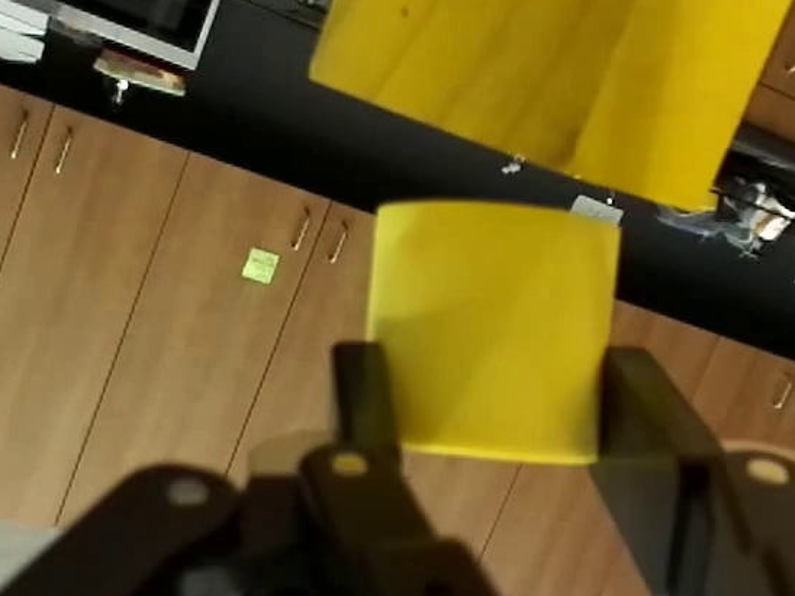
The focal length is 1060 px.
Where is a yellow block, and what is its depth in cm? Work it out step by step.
Position in the image: (492, 271)
Endpoints: (477, 457), (499, 205)
Span in pixels = √((499 - 477)² + (457 - 205)²) = 253 px
Physical span ≈ 3.7 cm
Depth = focal length × physical span / span in pixels = 1060 × 3.7 / 253 = 15.5 cm
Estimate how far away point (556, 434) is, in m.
0.155
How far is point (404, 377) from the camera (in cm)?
15.8
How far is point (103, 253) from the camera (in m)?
2.660
